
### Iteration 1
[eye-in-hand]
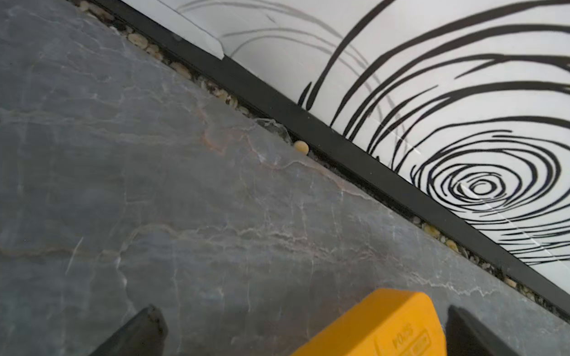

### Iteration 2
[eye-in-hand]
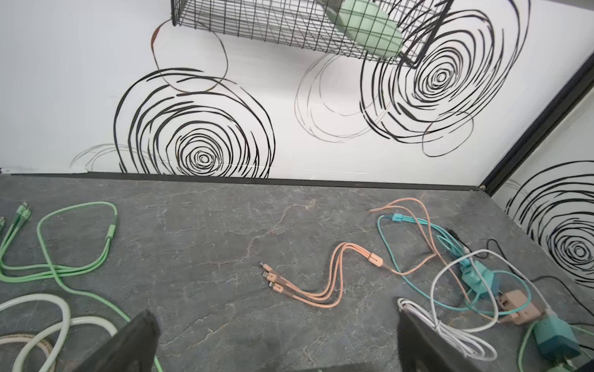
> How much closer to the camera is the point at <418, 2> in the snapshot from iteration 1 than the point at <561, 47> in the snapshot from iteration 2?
15.7 inches

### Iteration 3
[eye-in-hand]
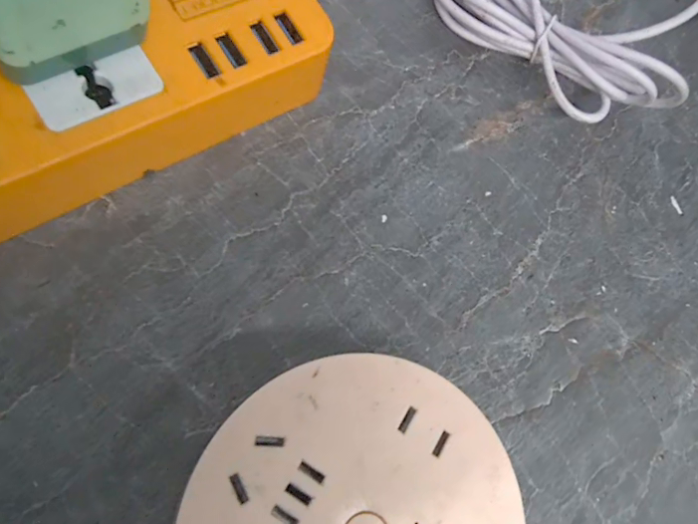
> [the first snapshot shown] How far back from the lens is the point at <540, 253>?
11.6 inches

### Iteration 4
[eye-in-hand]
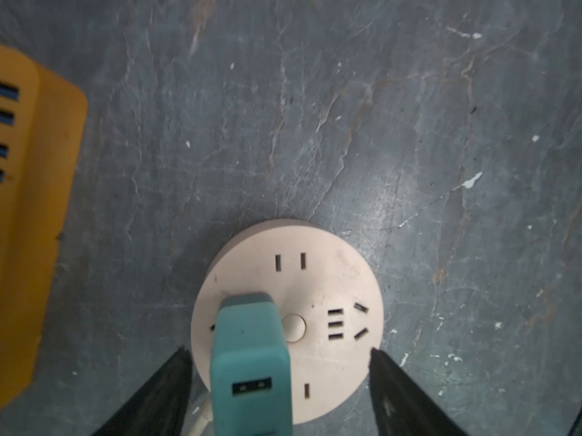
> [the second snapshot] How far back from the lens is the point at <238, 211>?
18.8 inches
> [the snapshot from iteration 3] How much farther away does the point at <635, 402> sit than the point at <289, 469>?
2.4 inches
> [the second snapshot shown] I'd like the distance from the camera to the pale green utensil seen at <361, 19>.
9.9 inches
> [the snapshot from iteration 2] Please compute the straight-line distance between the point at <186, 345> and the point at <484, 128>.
28.8 inches
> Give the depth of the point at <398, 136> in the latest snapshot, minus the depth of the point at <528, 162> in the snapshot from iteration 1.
-2.0 inches
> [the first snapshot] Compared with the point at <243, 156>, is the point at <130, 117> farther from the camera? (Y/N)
N
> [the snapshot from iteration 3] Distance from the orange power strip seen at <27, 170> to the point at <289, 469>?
4.1 inches
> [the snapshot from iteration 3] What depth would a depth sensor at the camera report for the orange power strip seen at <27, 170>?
8.0 inches
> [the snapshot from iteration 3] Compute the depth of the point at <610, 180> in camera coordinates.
11.2 inches
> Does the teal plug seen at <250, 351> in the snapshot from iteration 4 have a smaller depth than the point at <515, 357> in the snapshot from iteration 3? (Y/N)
Y
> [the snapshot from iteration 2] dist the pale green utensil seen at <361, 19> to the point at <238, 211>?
13.6 inches
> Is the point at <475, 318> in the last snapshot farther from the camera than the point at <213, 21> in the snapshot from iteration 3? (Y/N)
N
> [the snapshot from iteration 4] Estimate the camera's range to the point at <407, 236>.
6.5 inches
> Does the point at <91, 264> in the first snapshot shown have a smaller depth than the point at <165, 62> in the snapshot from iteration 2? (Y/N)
Y
